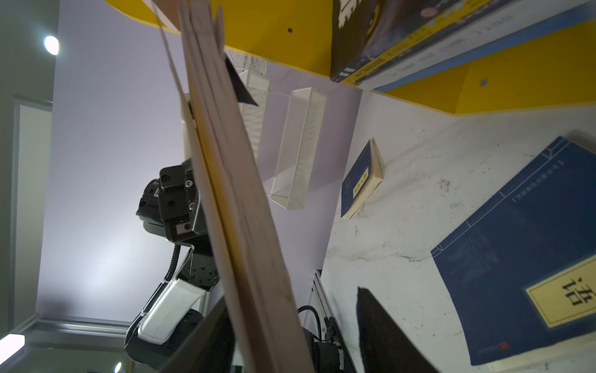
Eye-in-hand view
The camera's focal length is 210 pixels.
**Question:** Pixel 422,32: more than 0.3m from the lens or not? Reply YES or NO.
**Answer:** NO

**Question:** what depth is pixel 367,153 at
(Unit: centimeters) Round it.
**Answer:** 55cm

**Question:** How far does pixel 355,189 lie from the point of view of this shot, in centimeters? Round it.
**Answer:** 56cm

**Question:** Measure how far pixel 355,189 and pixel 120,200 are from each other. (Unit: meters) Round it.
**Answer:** 0.75m

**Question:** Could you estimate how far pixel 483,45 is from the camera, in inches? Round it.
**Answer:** 6in

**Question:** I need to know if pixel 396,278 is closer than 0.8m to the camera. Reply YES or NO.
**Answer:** YES

